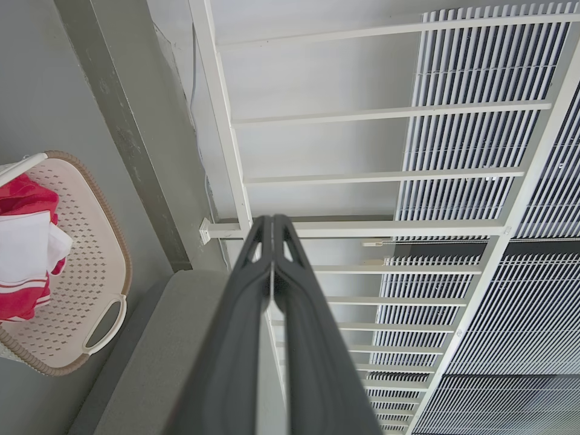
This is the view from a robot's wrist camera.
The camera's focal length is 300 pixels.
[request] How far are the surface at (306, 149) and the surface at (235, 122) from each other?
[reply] 371mm
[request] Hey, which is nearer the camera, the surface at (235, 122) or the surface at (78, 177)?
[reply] The surface at (78, 177)
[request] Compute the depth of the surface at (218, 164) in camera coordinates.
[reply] 1084mm
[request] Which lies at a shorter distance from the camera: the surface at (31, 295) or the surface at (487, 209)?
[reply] The surface at (31, 295)
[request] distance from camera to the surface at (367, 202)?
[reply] 1196mm
